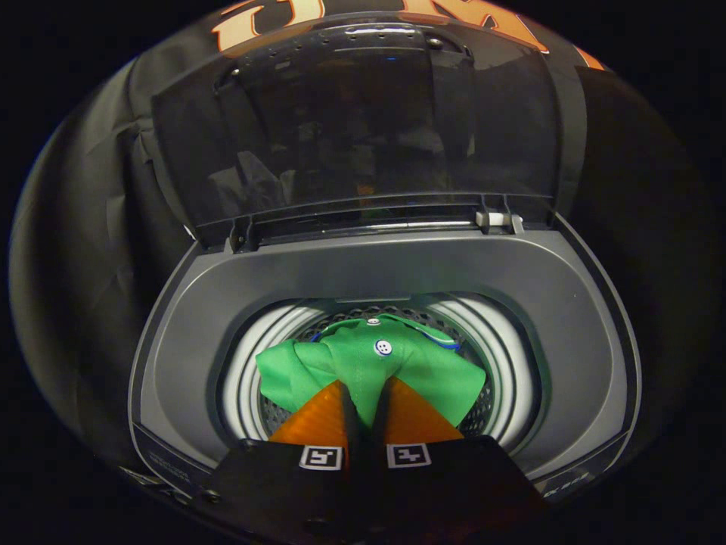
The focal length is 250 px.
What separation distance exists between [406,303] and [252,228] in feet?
0.541

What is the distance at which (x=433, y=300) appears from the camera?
23.2 cm

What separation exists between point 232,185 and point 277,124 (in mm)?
76

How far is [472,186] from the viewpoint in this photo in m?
0.185

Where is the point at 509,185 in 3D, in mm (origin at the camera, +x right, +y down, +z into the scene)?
(129, -91, 180)

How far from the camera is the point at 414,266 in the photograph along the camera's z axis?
19.8cm

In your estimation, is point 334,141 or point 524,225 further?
point 524,225

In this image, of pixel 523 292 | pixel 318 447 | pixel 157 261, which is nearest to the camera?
pixel 318 447

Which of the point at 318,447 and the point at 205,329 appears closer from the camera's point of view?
the point at 318,447

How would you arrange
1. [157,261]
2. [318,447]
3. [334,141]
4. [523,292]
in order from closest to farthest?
[318,447] < [334,141] < [523,292] < [157,261]

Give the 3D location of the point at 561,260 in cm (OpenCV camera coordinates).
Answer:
(16.7, -1.4, 16.0)

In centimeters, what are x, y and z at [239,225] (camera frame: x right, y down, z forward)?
(-11.8, -5.3, 21.2)

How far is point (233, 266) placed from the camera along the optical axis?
19.7 cm

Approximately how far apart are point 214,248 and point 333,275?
5.34 inches

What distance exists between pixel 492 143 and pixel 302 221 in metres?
0.182

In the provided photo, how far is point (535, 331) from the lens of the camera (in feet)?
0.603

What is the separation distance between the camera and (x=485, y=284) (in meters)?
0.210

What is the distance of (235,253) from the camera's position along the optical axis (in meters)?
0.199

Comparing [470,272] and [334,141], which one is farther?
[470,272]

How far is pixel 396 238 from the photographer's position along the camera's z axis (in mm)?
182

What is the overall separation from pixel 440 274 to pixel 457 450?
0.540 feet

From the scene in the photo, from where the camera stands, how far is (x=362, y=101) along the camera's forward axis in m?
0.141

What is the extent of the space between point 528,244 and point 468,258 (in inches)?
2.24
